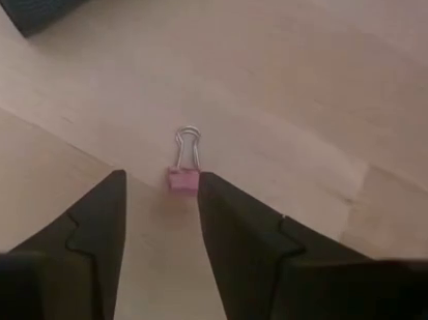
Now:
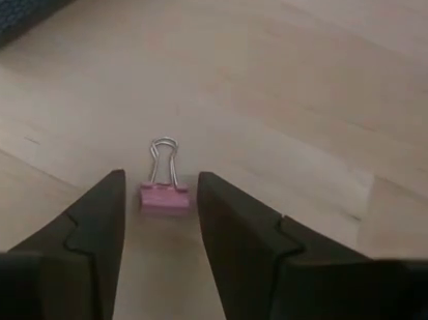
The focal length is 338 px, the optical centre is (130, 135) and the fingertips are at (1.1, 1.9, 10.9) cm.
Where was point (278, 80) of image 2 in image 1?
[290, 75]
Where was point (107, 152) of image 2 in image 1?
[134, 134]
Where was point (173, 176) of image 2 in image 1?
[197, 161]
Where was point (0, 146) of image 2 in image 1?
[38, 124]
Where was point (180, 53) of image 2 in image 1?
[204, 46]
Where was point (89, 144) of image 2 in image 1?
[119, 127]
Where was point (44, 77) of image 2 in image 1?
[78, 62]
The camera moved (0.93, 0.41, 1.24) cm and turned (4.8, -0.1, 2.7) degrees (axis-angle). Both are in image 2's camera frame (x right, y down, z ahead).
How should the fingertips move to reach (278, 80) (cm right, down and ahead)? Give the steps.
Same point in image 1: (290, 75)
Lens distortion: small
Corrected for the turn = (290, 75) rotated by (-4.8, 0.1, -2.7) degrees = (286, 96)
Shift in y = 96 - 80 = 16 px
Pixels from centre = 96 - 135 = -39 px
Depth = (focal length * move down - pixels from centre * move ahead) / shift = (338 * 0.41 - (-39) * 1.24) / 16 = (138.58 - (-48.36)) / 16 = 186.94 / 16 = 11.7 cm
Right of the camera = (x - centre x) * depth / focal length = (278 - 130) * 11.7 / 338 = 5.1 cm
Down from the camera = (y - centre y) * depth / focal length = (80 - 135) * 11.7 / 338 = -1.9 cm
From the fingertips = (right, down, depth) - fingertips = (5.1, -1.9, 11.7) - (1.1, 1.9, 10.9) = (4.0, -3.8, 0.8) cm
Between the fingers? no
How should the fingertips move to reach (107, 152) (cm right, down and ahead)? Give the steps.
Same point in image 1: (134, 134)
Lens distortion: small
Corrected for the turn = (134, 134) rotated by (-4.8, 0.1, -2.7) degrees = (135, 162)
Shift in x = 135 - 107 = 28 px
Pixels from centre = 135 - 130 = 5 px
Depth = (focal length * move right - pixels from centre * move ahead) / shift = (338 * 0.93 - 5 * 1.24) / 28 = (314.34 - 6.2) / 28 = 308.14 / 28 = 11.0 cm
Right of the camera = (x - centre x) * depth / focal length = (107 - 130) * 11.0 / 338 = -0.7 cm
Down from the camera = (y - centre y) * depth / focal length = (152 - 135) * 11.0 / 338 = 0.6 cm
From the fingertips = (right, down, depth) - fingertips = (-0.7, 0.6, 11.0) - (1.1, 1.9, 10.9) = (-1.8, -1.3, 0.1) cm
Between the fingers? maybe
